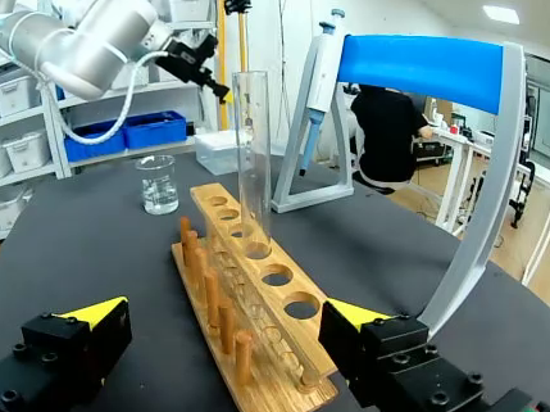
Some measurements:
- farther target (the pipette @ <318, 76>, the spot at <105, 194>): The spot at <105, 194>.
- the spot at <373, 291> or the wooden rack @ <260, 333> farther away: The spot at <373, 291>.
- the spot at <287, 96> distance to camera: 261.8 centimetres.
- the spot at <328, 325> distance from viewpoint: 10.0 centimetres.
